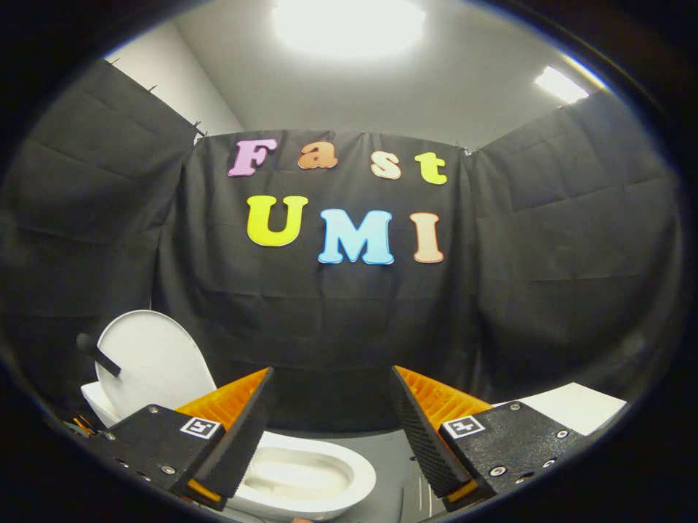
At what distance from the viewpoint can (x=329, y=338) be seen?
1.081m

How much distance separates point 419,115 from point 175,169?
2.644m

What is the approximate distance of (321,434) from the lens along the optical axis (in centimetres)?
97.3

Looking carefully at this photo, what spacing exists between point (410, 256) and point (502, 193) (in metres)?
0.680

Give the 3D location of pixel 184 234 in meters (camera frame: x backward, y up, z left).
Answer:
(-1.109, 0.184, 0.926)

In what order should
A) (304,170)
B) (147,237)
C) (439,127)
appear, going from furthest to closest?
(439,127) > (304,170) > (147,237)

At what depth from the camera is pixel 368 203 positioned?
1.302m

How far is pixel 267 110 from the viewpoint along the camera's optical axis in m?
2.589

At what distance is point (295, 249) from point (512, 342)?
116.6cm

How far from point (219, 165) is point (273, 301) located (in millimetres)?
1102

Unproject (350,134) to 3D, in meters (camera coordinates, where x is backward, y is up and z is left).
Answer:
(-1.489, 1.048, -0.017)

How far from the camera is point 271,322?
1.082 metres

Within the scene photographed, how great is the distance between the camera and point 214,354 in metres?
1.004

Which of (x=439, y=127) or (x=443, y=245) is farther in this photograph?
(x=439, y=127)

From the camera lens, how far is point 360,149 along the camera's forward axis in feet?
4.680

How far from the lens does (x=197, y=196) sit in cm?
118.6

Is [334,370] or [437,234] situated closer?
[334,370]

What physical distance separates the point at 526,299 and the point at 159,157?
2154 mm

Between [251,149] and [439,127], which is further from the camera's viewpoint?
[439,127]

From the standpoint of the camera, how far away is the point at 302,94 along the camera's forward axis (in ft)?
7.456

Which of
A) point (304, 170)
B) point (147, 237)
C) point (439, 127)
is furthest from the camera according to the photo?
point (439, 127)

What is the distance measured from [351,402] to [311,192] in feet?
4.396

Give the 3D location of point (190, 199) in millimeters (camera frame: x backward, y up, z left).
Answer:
(-1161, 444, 949)
